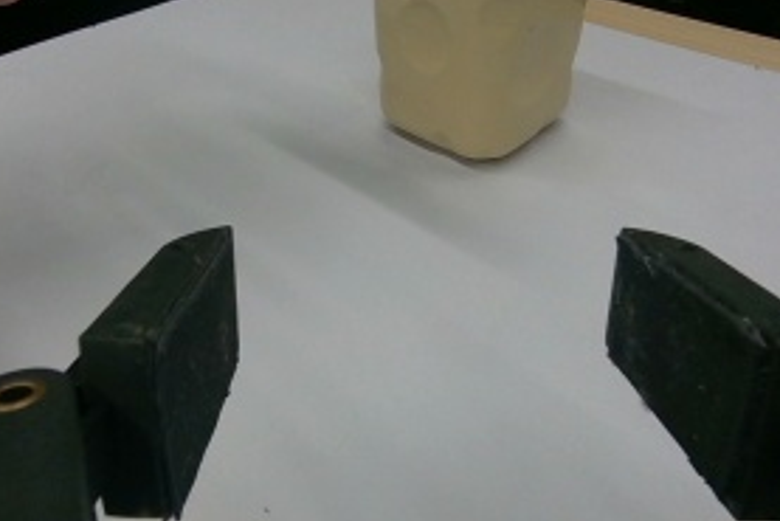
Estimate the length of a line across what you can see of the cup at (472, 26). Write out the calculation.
Real span ≈ 9.6 cm
Edge pixels: (375, 26), (581, 26)
Span in pixels = 581 − 375 = 206 px
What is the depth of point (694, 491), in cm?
17.2
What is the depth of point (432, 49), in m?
0.273
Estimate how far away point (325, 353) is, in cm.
21.8
